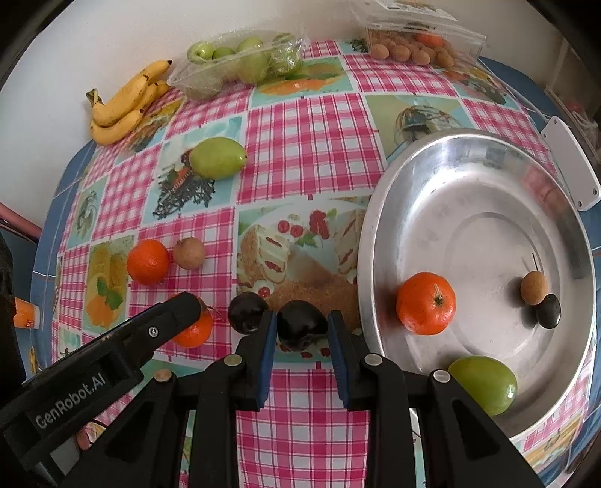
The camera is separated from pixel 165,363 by 159 millimetres.
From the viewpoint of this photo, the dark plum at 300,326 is 121 millimetres away.
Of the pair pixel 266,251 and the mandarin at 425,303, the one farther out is pixel 266,251.
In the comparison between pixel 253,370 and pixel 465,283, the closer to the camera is pixel 253,370.
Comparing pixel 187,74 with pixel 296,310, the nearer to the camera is pixel 296,310.
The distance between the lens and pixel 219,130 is 218 millimetres.
